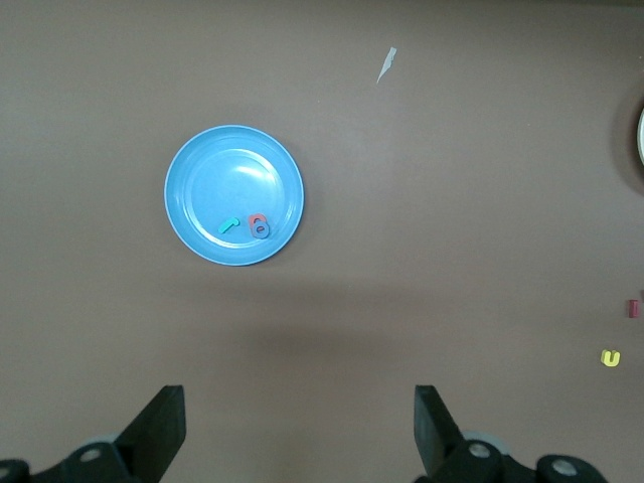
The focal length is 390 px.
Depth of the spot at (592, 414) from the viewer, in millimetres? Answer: Around 613 mm
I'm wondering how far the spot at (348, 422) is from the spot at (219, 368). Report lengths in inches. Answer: Around 8.7 in
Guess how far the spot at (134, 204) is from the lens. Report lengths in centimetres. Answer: Around 58.3 cm
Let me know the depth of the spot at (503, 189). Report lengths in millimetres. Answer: Around 579 mm
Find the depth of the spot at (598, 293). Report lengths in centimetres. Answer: Around 59.4 cm
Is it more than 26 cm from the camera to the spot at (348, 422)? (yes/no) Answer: Yes
